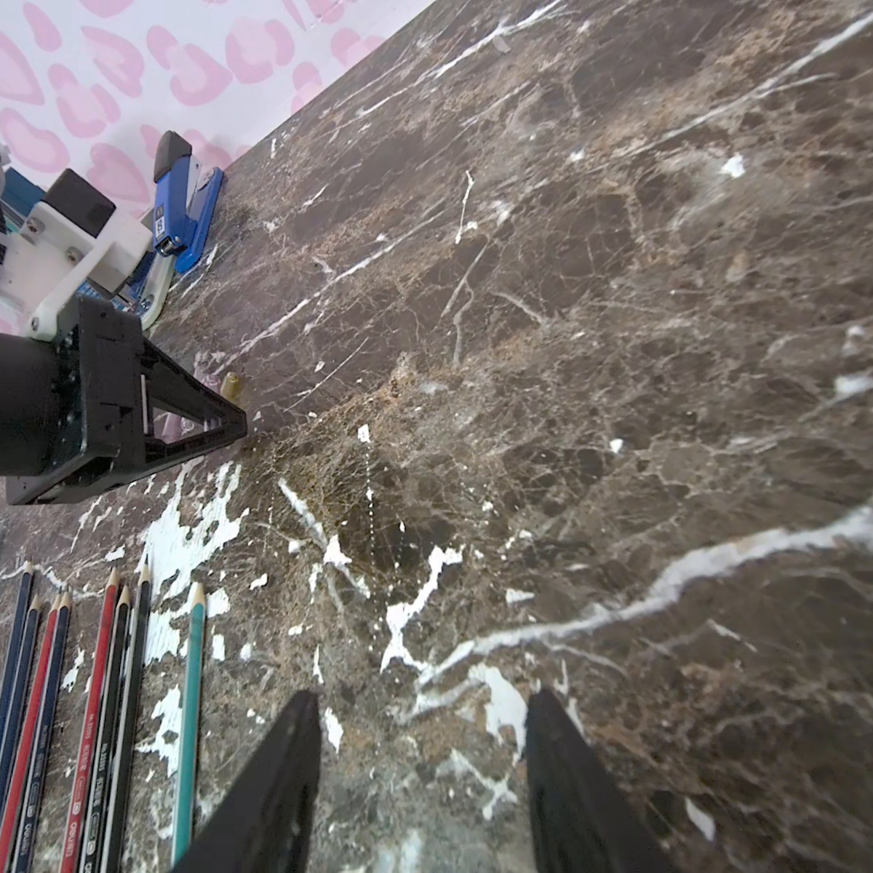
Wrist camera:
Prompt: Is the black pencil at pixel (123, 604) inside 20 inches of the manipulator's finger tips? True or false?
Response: True.

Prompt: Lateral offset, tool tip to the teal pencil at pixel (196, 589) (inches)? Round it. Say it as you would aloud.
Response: Left: five inches.

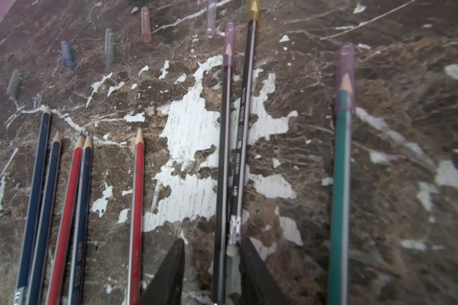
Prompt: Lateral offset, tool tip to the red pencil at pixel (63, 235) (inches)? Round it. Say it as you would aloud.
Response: Left: four inches.

